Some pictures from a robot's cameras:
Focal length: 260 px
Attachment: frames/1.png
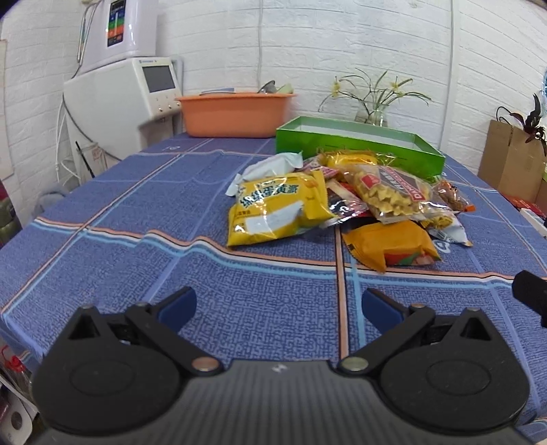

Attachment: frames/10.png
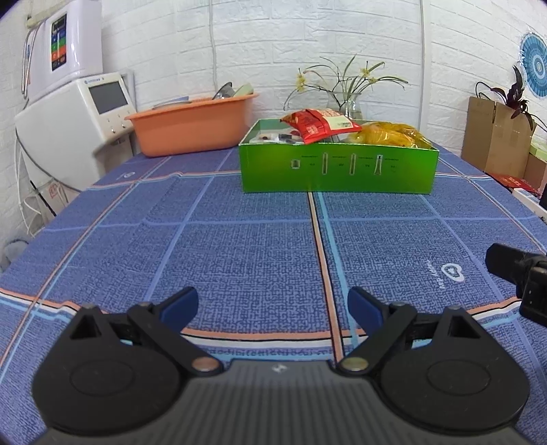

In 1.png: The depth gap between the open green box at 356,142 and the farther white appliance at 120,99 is 9.1 in.
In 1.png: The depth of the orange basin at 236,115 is 22.4 in.
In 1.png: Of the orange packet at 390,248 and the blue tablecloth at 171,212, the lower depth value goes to the orange packet.
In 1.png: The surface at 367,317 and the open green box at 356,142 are 11.7 in apart.
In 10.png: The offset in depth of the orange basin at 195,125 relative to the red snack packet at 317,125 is 7.2 in.
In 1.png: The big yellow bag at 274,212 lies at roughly 9.2 in from the camera.
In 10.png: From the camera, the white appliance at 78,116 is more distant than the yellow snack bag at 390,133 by 7.0 in.
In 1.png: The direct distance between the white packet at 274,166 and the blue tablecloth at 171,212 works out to 5.3 in.
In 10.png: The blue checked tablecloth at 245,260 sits 8.9 in from the camera.
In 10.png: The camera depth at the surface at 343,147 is 11.6 in.
